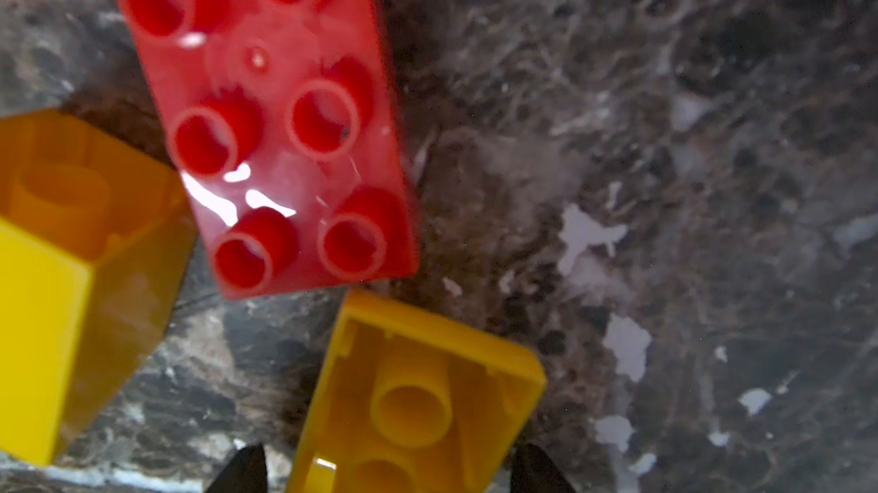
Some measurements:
[INFO] finger alignment to the yellow lego at x=22, y=229: left by 0.04m, up by 0.06m
